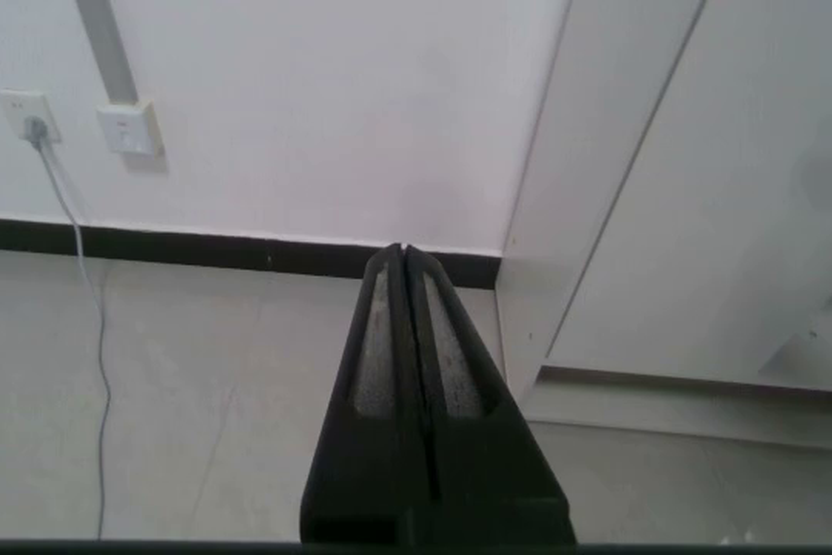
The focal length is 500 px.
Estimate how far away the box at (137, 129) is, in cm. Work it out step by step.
True span ≈ 7.1 cm
Edge pixels: (104, 137), (157, 125)
Span in pixels = √((157 − 104)² + (137 − 125)²) = 54 px
Distance = focal length × true span ÷ span in pixels = 500 × 7.1 ÷ 54 = 65.7 cm
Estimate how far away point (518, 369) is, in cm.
64.0
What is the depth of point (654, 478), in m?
0.611
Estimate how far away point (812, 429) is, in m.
0.661
